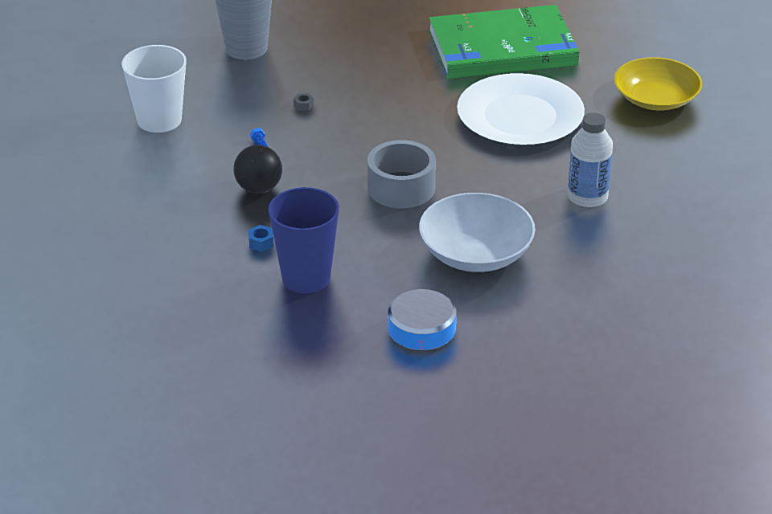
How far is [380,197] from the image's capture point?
99.06 inches

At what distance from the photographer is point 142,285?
238.7cm

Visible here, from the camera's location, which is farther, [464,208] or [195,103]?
[195,103]

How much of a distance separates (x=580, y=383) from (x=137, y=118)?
0.807m

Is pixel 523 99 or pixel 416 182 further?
pixel 523 99

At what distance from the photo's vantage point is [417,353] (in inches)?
89.87

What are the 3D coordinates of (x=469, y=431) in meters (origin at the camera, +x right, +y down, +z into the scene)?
(0.098, 0.205, 2.175)

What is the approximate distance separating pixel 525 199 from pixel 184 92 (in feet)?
1.821

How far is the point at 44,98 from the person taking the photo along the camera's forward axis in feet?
8.945

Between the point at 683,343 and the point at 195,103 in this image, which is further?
the point at 195,103

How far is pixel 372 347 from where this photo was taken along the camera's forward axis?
2292 millimetres

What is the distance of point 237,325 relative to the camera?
2324 mm

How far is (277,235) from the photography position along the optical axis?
7.617 feet

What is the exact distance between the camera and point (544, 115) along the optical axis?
105.65 inches

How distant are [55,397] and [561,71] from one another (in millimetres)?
975

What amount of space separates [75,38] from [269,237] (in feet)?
2.012

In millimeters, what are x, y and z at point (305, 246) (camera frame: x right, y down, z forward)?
(-100, -14, 2313)
